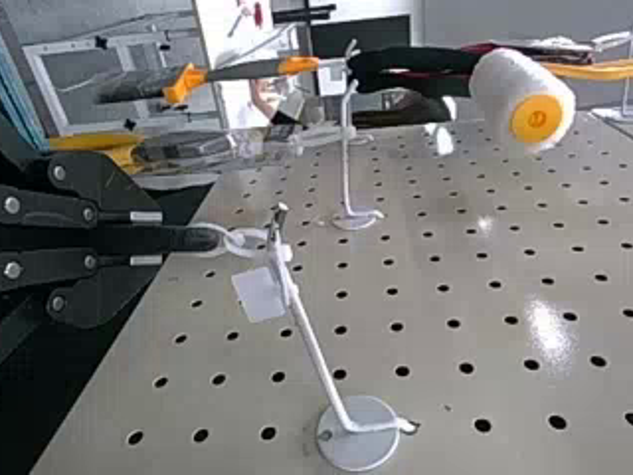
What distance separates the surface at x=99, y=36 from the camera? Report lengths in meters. Somewhere near 1.414 meters.
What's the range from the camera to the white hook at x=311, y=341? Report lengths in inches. About 5.9 inches from the camera.
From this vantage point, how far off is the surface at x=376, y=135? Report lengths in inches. I'd estimate 18.5 inches.
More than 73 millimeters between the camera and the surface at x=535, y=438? yes
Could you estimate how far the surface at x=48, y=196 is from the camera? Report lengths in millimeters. Estimated at 110 millimeters.
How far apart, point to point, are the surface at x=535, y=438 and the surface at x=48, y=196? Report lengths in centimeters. Best guess: 18.1 centimeters.
